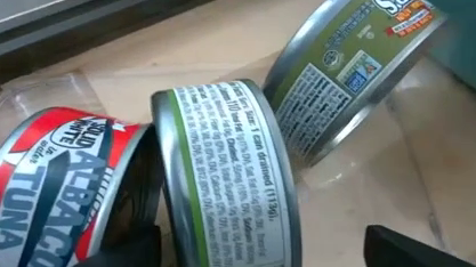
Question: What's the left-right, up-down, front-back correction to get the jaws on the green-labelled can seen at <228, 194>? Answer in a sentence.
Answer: Along the gripper's own axes, the green-labelled can seen at <228, 194> is offset from the fingertips by 1.1 cm to the left, 2.1 cm up and 1.5 cm back.

